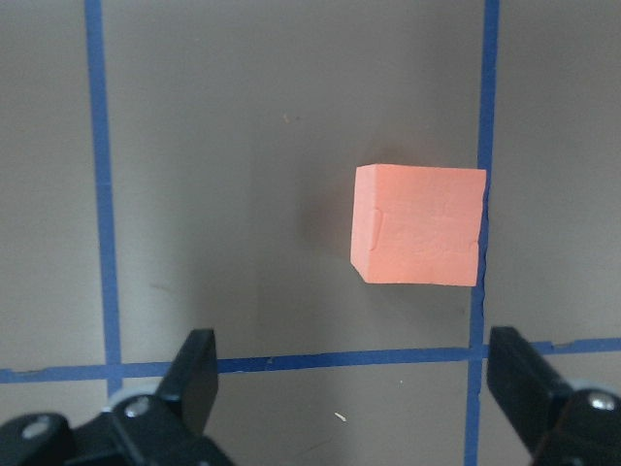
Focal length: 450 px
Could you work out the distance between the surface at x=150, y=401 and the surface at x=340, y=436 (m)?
approximately 0.203 m

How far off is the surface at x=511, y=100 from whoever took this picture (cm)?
approximately 27.4 cm

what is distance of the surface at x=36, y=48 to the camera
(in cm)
approximately 23.9 cm

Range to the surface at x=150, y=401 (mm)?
approximately 101 mm

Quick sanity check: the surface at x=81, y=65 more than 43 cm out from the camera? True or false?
false

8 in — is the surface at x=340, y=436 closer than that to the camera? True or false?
false

